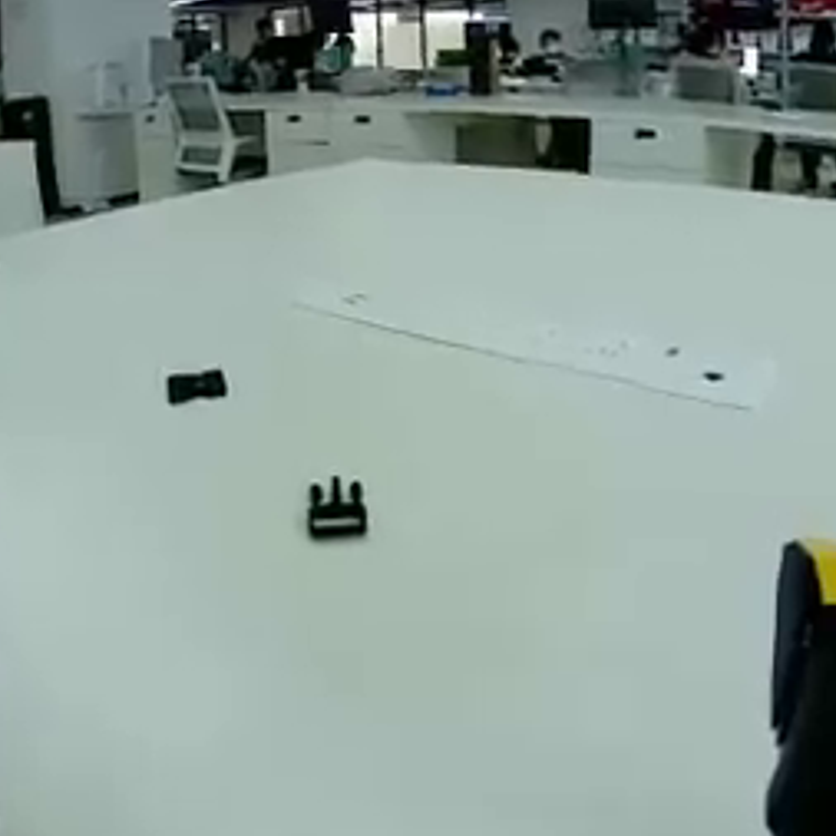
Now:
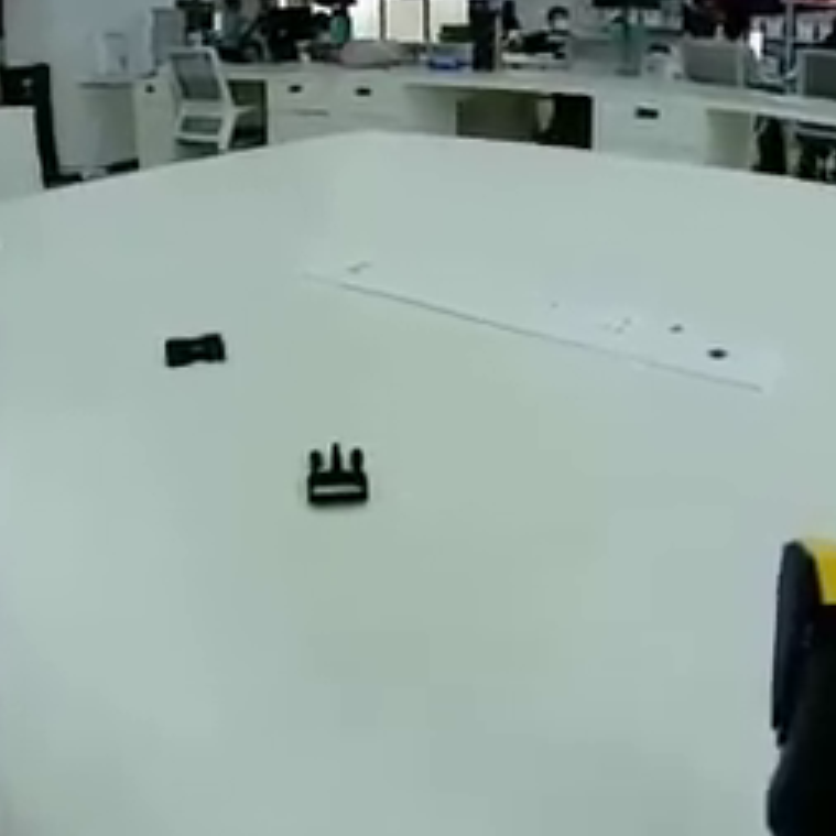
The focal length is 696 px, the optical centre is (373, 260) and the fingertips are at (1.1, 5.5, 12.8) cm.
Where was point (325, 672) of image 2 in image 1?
[323, 700]
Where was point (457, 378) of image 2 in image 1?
[455, 408]
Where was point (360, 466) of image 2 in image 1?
[359, 498]
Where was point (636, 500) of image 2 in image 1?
[629, 524]
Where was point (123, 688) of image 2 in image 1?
[121, 714]
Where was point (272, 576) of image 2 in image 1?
[270, 608]
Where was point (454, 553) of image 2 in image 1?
[451, 582]
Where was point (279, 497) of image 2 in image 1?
[277, 530]
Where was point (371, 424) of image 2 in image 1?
[370, 455]
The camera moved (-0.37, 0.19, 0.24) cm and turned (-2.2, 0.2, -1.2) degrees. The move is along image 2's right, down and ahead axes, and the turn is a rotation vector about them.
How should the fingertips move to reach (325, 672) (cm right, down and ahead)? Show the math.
Same point in image 1: (323, 700)
Lens distortion: too large to triangulate
Depth ~ 15.2 cm
Right of the camera ~ -1.2 cm
Down from the camera ~ 10.3 cm
Offset = (right, down, depth) - fingertips = (-1.2, 10.3, 15.2) - (1.1, 5.5, 12.8) = (-2.3, 4.8, 2.4) cm
Between the fingers? no
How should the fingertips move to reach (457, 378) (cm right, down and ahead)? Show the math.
Same point in image 1: (455, 408)
Lens distortion: small
With the camera's turn undone = (455, 408) rotated by (2.2, -0.2, 1.2) degrees = (449, 382)
Disparity in x = 449 - 457 = -8 px, too small to triangulate
Depth ~ 30.4 cm
Right of the camera = (x - centre x) * depth / focal length = (457 - 373) * 30.4 / 696 = 3.7 cm
Down from the camera = (y - centre y) * depth / focal length = (378 - 260) * 30.4 / 696 = 5.2 cm
Offset = (right, down, depth) - fingertips = (3.7, 5.2, 30.4) - (1.1, 5.5, 12.8) = (2.6, -0.3, 17.6) cm
Between the fingers? no
